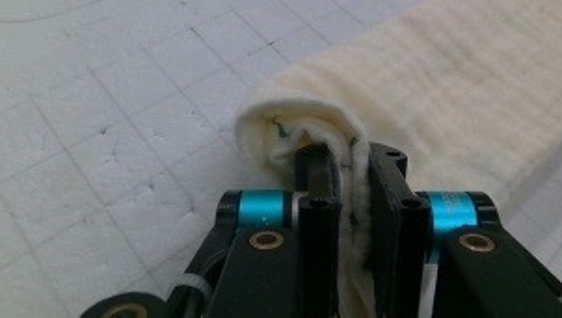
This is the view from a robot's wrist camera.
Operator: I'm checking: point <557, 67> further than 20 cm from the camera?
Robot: no
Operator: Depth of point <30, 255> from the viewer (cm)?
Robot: 10.9 cm, roughly.
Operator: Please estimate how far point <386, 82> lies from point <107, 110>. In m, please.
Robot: It comes to 0.089 m.
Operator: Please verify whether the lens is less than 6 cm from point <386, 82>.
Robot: no
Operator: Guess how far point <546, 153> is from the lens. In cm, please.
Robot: 10.0 cm, roughly.
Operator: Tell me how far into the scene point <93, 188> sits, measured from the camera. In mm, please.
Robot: Estimated at 120 mm.
